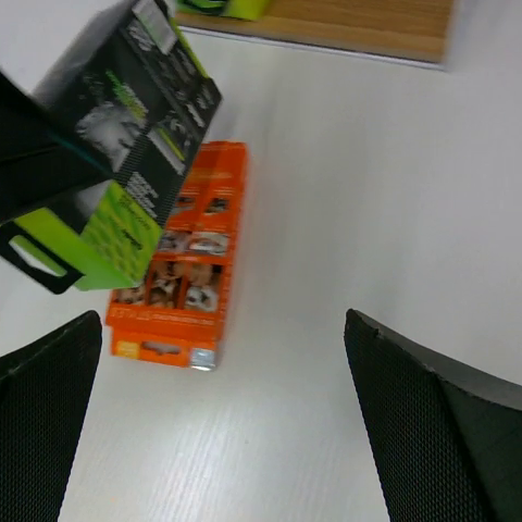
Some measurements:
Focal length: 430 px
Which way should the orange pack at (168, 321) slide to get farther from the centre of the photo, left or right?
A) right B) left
B
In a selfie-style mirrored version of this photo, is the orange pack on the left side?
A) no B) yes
A
